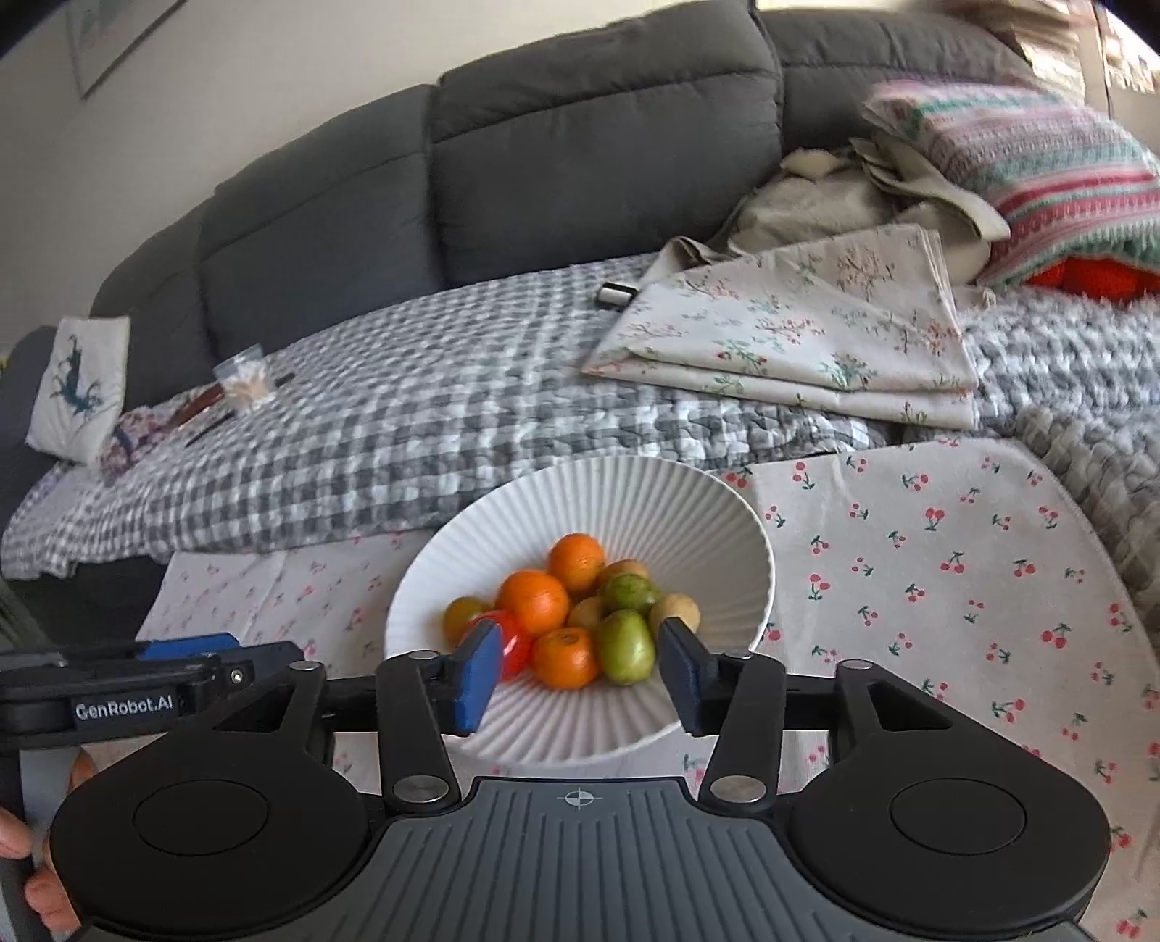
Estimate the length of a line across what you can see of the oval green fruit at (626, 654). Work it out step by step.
Physical size: about 3.5 cm
Opposite edges: (613, 612), (636, 682)
Size in the image = sqrt((636 - 613)^2 + (682 - 612)^2) = 74 px
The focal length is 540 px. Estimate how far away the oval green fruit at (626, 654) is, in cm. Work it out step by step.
Distance = focal length * physical size / size in the image = 540 * 3.5 / 74 = 25.5 cm
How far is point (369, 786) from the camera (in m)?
0.251
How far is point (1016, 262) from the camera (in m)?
0.349
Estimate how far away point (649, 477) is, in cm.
34.5
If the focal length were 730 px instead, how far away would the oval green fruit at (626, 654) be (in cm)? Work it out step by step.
Distance = focal length * physical size / size in the image = 730 * 3.5 / 74 = 34.5 cm
